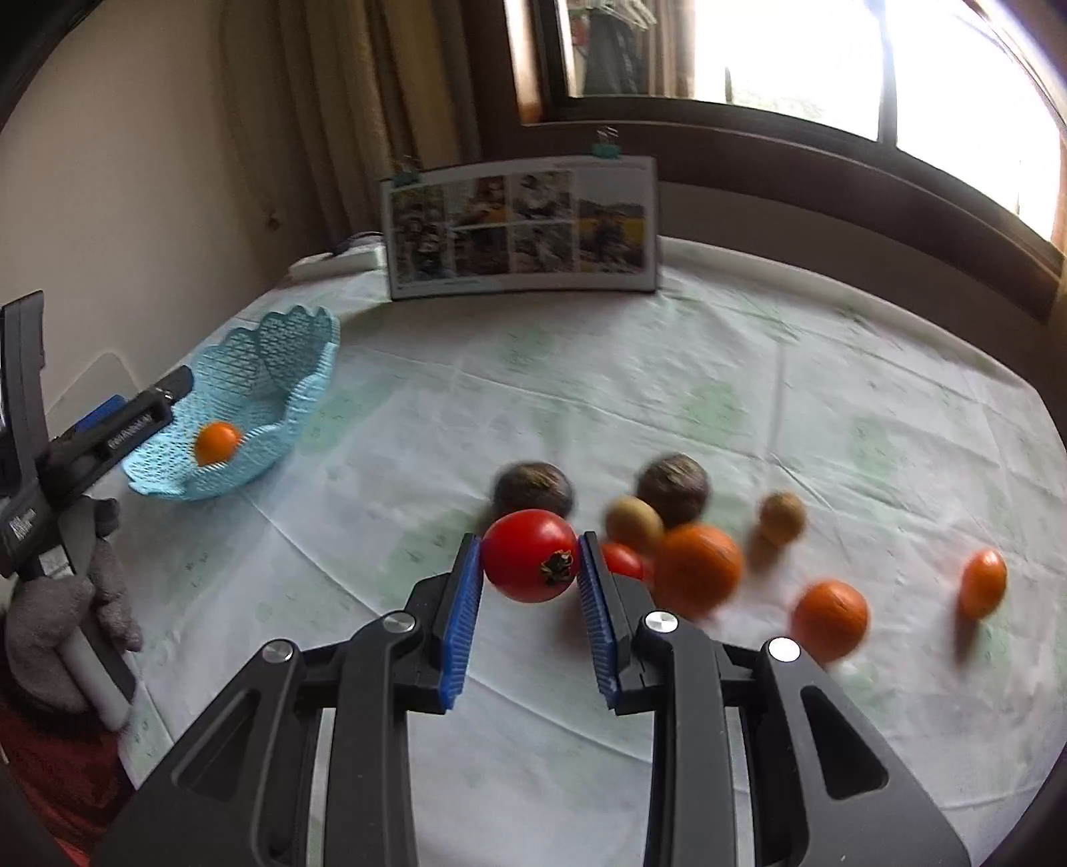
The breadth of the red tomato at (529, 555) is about 2.7cm.
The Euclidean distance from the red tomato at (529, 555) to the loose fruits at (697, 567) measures 7.9cm.
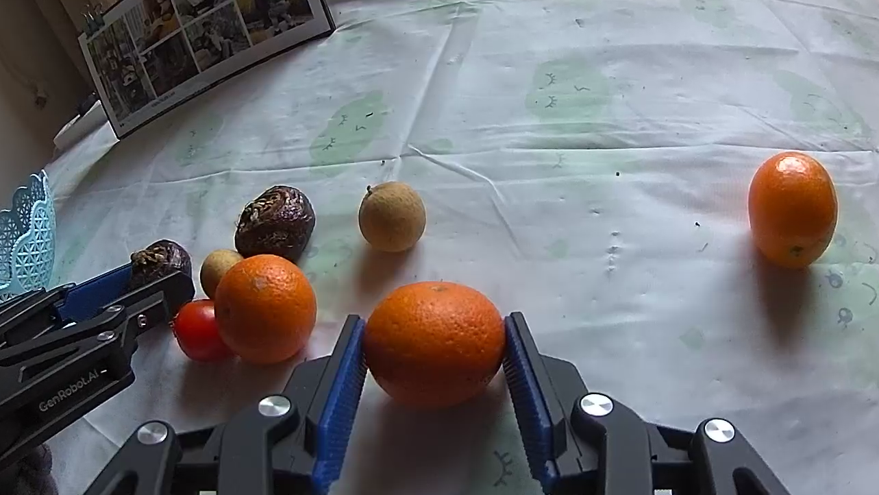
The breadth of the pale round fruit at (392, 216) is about 2.6cm.
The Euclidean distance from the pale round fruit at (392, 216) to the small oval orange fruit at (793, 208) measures 14.2cm.
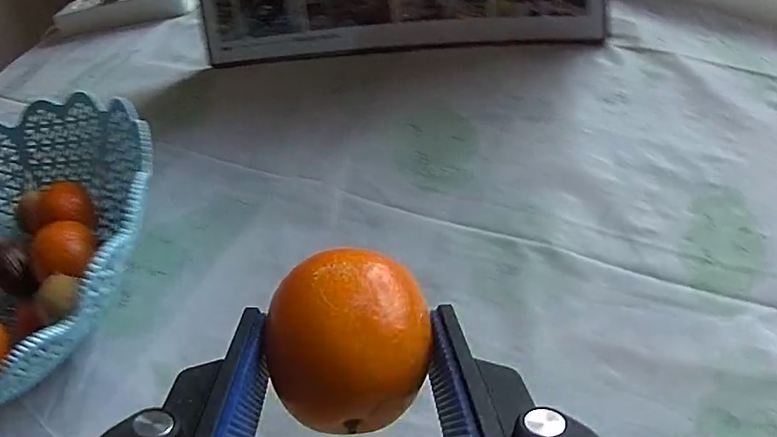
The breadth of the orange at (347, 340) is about 3.5cm.
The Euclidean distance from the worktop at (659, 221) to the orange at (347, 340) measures 18.2cm.
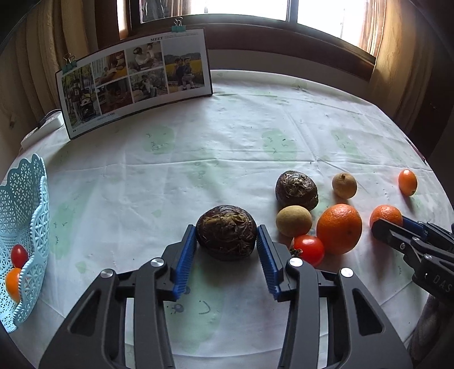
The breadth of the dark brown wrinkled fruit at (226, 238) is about 4.0cm.
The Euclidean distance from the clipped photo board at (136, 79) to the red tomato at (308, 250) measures 33.4cm.
